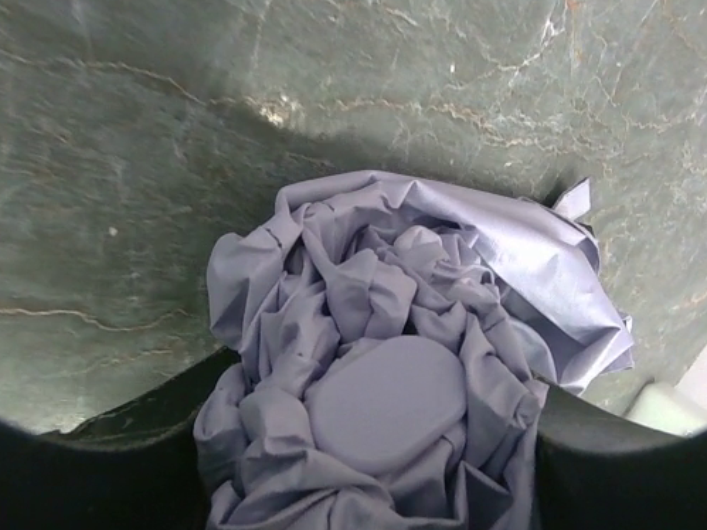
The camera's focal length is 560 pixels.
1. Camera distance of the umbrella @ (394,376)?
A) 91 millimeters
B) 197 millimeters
A
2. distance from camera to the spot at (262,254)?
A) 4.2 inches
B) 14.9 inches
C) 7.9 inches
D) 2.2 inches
A
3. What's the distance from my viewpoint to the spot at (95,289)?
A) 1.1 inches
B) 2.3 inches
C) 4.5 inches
C
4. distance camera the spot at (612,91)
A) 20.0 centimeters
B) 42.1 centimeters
A
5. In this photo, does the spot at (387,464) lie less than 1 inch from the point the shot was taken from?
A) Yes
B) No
B
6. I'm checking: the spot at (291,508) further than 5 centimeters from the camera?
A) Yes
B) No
A
